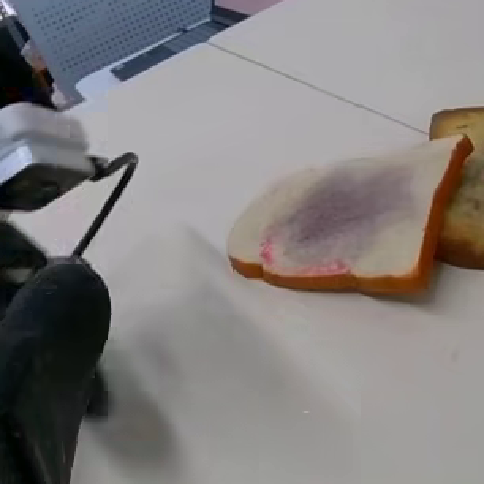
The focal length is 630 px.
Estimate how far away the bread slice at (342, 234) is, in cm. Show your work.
Actual size ≈ 12.7 cm
Opposite edges: (231, 260), (444, 211)
Size in the image = √((444 - 231)² + (260 - 211)²) = 219 px
Depth = focal length × actual size / size in the image = 630 × 12.7 / 219 = 36.5 cm
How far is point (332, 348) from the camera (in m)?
0.302
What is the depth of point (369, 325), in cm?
30.7
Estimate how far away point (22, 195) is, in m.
0.262
